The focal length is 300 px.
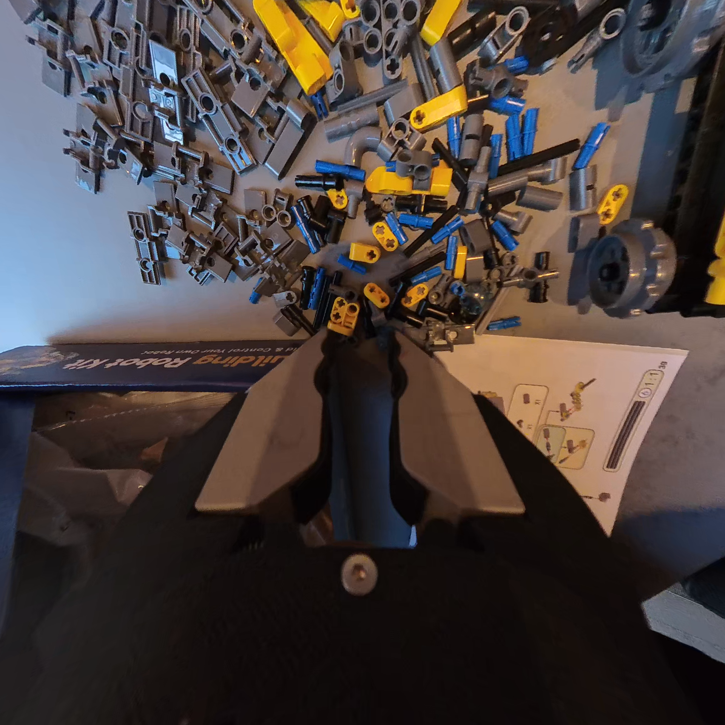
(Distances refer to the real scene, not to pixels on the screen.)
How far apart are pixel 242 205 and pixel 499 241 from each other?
0.131 m

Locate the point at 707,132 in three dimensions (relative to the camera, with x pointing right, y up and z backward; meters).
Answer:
(0.118, 0.079, -0.104)

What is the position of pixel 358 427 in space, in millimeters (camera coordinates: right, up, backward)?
(-2, -45, -209)

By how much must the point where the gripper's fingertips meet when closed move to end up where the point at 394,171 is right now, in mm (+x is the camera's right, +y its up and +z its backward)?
(15, 72, 15)

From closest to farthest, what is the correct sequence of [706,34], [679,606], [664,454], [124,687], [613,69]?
[124,687] → [706,34] → [613,69] → [664,454] → [679,606]

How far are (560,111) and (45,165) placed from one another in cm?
25.7

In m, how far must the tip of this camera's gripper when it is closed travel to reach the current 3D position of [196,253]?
0.098

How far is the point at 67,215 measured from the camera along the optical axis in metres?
0.175

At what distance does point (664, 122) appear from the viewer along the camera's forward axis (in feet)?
0.398

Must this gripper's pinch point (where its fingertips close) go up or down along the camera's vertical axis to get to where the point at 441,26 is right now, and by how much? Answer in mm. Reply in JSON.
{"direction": "up", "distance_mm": 111}

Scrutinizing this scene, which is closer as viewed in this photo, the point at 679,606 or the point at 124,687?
the point at 124,687

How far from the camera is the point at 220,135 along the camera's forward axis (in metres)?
0.143

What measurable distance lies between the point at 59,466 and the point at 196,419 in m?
0.056

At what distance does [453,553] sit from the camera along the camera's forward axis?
52 millimetres

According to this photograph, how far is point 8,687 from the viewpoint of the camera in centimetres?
13.9

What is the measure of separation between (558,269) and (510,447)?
0.115 meters

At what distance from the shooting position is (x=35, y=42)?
135mm

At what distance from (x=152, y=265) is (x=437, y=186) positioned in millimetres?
158

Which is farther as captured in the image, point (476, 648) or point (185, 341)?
point (185, 341)

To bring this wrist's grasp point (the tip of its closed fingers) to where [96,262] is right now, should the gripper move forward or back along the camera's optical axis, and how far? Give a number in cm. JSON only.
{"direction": "forward", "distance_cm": 3.3}

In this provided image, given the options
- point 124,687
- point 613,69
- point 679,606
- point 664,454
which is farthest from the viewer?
point 679,606

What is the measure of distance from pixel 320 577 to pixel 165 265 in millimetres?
193

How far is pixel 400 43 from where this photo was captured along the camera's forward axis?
115 millimetres

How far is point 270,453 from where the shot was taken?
0.246ft

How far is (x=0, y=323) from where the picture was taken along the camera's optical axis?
8.55 inches

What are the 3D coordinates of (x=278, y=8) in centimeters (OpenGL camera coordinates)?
(-3.2, 13.5, -11.6)
